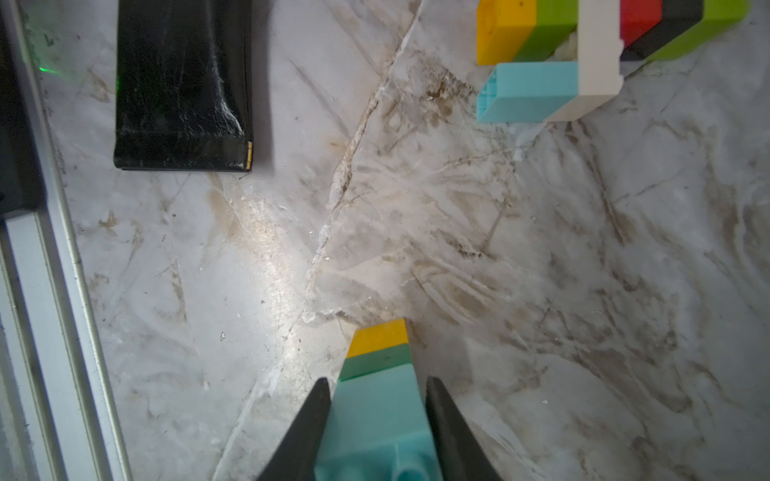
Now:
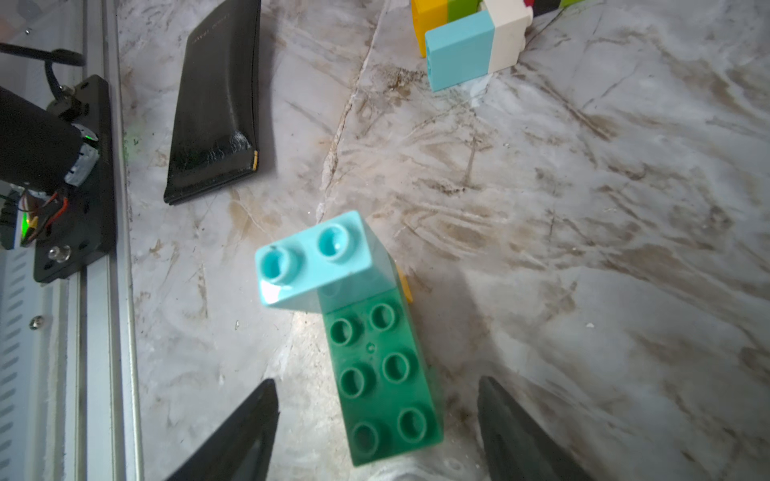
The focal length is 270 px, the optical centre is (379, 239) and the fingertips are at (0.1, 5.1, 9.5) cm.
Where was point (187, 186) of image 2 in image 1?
[149, 154]
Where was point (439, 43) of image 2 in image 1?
[509, 88]
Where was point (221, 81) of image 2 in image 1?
[199, 16]
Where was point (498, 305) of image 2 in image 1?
[480, 372]
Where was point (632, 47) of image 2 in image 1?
[686, 146]
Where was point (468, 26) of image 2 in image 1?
[548, 77]
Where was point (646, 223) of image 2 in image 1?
[618, 331]
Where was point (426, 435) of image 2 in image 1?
out of view
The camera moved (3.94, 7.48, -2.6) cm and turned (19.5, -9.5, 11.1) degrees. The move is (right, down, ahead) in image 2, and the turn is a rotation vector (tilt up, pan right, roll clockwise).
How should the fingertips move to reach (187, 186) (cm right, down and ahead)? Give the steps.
Match in image 1: (149, 154)
Lens distortion: small
With the camera's turn undone = (149, 154) rotated by (-19.5, 9.5, -11.1) degrees = (219, 288)
Shift in y = 288 − 186 = 102 px
Pixels from centre = 288 − 239 = 49 px
Depth = (focal length × move down − pixels from centre × move ahead) / shift = (270 × 7.48 − 49 × (-2.6)) / 102 = (2019.6 − (-127.4)) / 102 = 2147 / 102 = 21.0 cm
Right of the camera ≈ -14.9 cm
Down from the camera ≈ -3.9 cm
Offset = (right, down, depth) − fingertips = (-14.9, -3.9, 21.0) − (0.1, 5.1, 9.5) = (-15.0, -9.0, 11.5) cm
Between the fingers? no
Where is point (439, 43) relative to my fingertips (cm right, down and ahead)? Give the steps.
Match in image 1: (509, 88)
Lens distortion: small
With the camera's turn undone = (509, 88) rotated by (-19.5, 9.5, -11.1) degrees = (524, 161)
Shift in y = 161 − 43 = 118 px
Pixels from centre = 161 − 239 = -78 px
Depth = (focal length × move down − pixels from centre × move ahead) / shift = (270 × 7.48 − (-78) × (-2.6)) / 118 = (2019.6 − 202.8) / 118 = 1816.8 / 118 = 15.4 cm
Right of the camera ≈ 3.4 cm
Down from the camera ≈ -10.4 cm
Offset = (right, down, depth) − fingertips = (3.4, -10.4, 15.4) − (0.1, 5.1, 9.5) = (3.3, -15.5, 5.9) cm
Between the fingers? no
